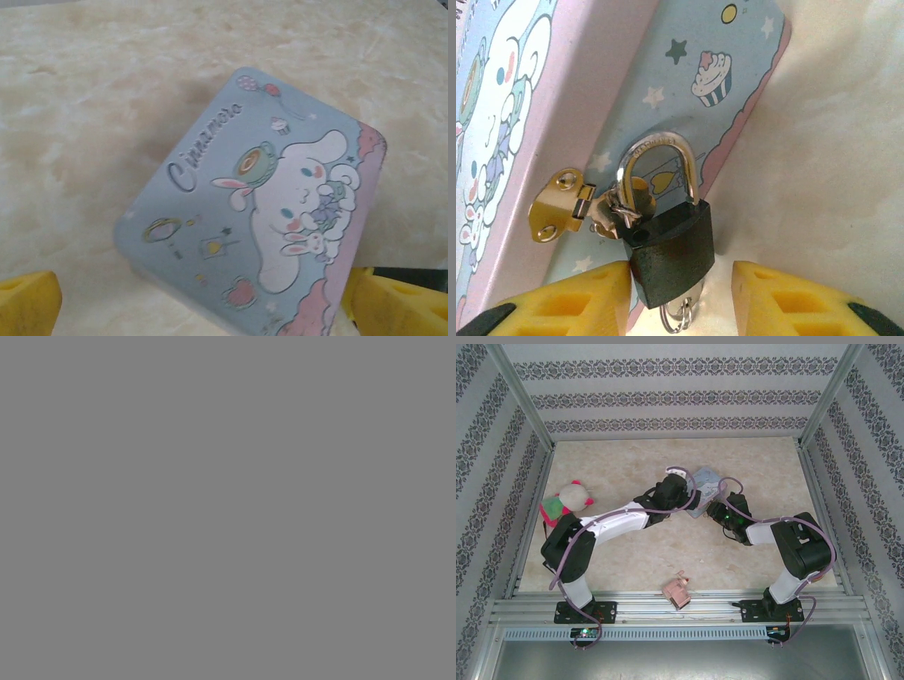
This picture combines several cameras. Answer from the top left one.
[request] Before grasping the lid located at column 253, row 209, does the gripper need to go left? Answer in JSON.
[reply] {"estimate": false}
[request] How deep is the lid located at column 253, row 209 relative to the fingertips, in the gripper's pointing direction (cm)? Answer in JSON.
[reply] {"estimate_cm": 8.4}
